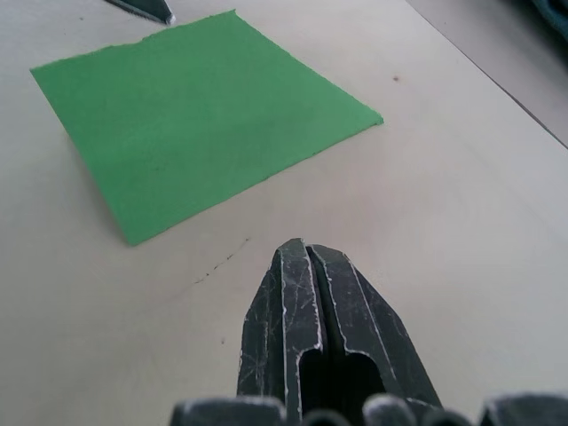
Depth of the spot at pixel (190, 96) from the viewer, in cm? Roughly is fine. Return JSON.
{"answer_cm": 17}
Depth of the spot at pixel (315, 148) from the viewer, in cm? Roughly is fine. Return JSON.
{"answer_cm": 18}
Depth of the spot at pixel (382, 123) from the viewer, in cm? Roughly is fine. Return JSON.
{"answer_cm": 20}
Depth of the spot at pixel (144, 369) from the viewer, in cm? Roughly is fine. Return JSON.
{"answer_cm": 12}
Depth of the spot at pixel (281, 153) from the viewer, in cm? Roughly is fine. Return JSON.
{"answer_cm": 17}
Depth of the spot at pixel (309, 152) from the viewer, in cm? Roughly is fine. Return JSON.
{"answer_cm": 17}
